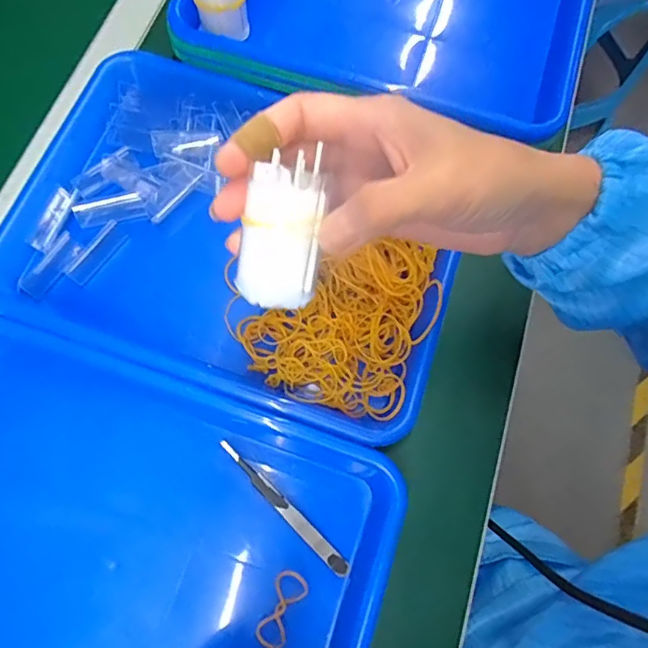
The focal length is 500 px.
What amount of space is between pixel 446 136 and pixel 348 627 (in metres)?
0.30

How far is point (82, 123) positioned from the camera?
16.05 inches

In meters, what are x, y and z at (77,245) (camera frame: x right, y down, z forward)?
(-0.194, -0.062, 0.387)

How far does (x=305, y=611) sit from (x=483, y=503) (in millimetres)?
145

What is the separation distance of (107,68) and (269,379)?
0.969 ft

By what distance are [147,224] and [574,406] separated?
1.11 metres

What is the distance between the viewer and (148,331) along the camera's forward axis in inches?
14.38

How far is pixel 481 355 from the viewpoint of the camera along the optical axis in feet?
1.33

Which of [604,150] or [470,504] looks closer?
[604,150]

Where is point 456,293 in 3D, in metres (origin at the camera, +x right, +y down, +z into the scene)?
(0.109, -0.026, 0.415)

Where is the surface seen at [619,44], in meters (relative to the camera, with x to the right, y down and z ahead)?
(0.772, -0.731, 1.324)

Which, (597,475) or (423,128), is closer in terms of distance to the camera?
(423,128)

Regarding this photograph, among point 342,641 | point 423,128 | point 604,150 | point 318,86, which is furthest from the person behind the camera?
point 318,86

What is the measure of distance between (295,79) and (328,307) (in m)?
0.19

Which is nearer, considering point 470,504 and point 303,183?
point 303,183

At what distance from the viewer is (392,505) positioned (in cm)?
33.2

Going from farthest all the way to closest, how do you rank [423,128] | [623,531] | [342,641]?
1. [623,531]
2. [342,641]
3. [423,128]

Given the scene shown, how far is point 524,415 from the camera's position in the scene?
48.30 inches

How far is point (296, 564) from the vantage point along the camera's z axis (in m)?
0.34

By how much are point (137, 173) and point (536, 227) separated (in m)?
0.30

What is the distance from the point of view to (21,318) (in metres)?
0.35

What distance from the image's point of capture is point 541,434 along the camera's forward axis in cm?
120.9

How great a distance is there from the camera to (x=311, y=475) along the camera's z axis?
0.35m
